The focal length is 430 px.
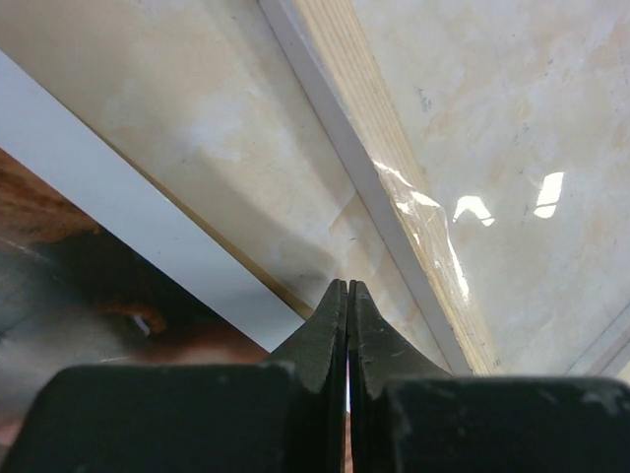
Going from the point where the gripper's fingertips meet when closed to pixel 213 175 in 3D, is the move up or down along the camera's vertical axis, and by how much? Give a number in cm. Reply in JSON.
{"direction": "up", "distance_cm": 3.7}

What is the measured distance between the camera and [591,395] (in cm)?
3.0

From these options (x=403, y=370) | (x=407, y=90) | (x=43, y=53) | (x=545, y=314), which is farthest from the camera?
(x=545, y=314)

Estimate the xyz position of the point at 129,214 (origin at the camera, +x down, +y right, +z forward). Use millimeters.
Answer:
(-6, -50, 118)

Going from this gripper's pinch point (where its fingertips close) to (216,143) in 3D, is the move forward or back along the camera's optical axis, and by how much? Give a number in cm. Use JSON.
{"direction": "back", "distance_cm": 2.4}

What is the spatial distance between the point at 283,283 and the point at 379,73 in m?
0.075

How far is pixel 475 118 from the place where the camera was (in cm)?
16.3

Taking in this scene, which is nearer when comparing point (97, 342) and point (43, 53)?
point (43, 53)

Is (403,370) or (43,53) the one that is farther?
(43,53)

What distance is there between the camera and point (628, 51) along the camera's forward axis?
190 millimetres

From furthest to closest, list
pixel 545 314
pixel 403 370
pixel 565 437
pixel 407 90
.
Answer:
1. pixel 545 314
2. pixel 407 90
3. pixel 403 370
4. pixel 565 437

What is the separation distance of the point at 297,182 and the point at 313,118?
0.021 m

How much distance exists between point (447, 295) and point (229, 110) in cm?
10.7

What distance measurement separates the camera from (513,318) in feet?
0.693

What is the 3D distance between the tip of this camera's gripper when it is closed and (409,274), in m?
0.031

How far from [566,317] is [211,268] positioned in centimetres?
20.7

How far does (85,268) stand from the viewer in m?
0.117

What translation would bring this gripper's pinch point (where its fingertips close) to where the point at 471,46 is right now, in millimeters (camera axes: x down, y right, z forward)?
(-89, 46, 3)

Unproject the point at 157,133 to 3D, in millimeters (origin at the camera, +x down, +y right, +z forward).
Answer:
(-28, -42, 118)

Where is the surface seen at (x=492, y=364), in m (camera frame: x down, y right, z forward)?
(0.064, 0.090, 0.208)

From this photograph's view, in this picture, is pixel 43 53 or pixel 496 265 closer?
pixel 43 53

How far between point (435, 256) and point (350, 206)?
4.1 centimetres

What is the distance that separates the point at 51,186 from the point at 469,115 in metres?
0.139

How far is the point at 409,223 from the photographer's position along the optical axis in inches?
5.90

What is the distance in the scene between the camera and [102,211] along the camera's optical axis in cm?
11.5

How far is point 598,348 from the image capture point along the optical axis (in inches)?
10.14

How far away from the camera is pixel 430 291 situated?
0.535ft
